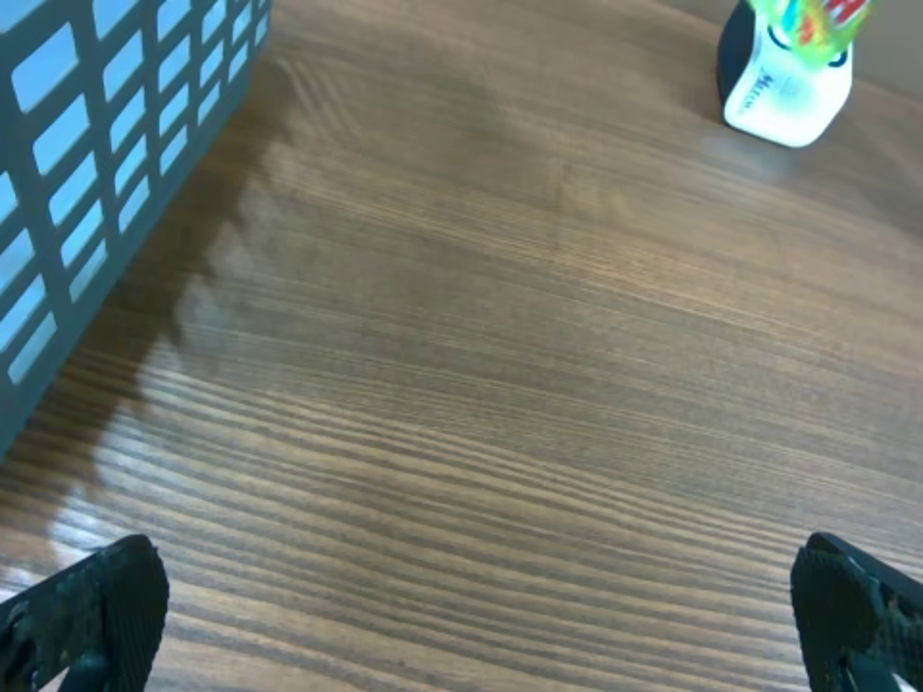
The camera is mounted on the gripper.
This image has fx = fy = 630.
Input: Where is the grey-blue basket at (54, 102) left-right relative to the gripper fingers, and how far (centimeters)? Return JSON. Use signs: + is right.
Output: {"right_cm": -12}
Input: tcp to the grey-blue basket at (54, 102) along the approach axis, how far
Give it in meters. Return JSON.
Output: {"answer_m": 0.11}
